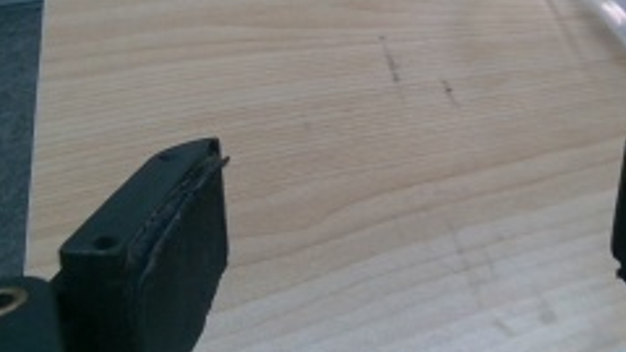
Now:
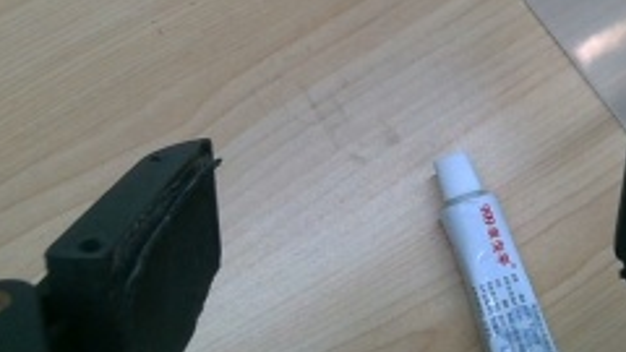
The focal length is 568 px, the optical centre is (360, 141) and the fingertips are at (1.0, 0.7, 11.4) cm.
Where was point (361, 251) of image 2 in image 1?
out of view
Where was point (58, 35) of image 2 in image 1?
[201, 99]
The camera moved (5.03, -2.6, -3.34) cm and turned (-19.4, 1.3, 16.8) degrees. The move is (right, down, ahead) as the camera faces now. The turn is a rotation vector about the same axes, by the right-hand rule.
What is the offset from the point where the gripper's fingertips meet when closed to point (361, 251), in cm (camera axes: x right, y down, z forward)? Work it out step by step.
Same point in image 1: out of view, so can't triangulate
Estimated depth ~ 22.0 cm
Right of the camera = (x - centre x) * depth / focal length = (361 - 360) * 22.0 / 568 = 0.0 cm
Down from the camera = (y - centre y) * depth / focal length = (251 - 141) * 22.0 / 568 = 4.3 cm
From the fingertips = (right, down, depth) - fingertips = (0.0, 4.3, 22.0) - (1.0, 0.7, 11.4) = (-1.0, 3.6, 10.6) cm
If I closed now, would that point be between the fingertips? no
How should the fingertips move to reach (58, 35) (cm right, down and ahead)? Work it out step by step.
Same point in image 1: (201, 99)
Lens distortion: small
Corrected for the turn = (201, 99) rotated by (19.4, -1.3, -16.8) degrees = (140, -49)
Parallax in y = -49 - 35 = -84 px
Pixels from centre = -49 - 141 = -190 px
Depth = (focal length * move down - pixels from centre * move ahead) / parallax = (568 * (-2.6) - (-190) * (-3.34)) / (-84) = (-1476.8 - 634.6) / (-84) = -2111.4 / (-84) = 25.1 cm
Right of the camera = (x - centre x) * depth / focal length = (58 - 360) * 25.1 / 568 = -13.3 cm
Down from the camera = (y - centre y) * depth / focal length = (35 - 141) * 25.1 / 568 = -4.7 cm
From the fingertips = (right, down, depth) - fingertips = (-13.3, -4.7, 25.1) - (1.0, 0.7, 11.4) = (-14.3, -5.4, 13.7) cm
If I closed now, would that point be between the fingertips? no
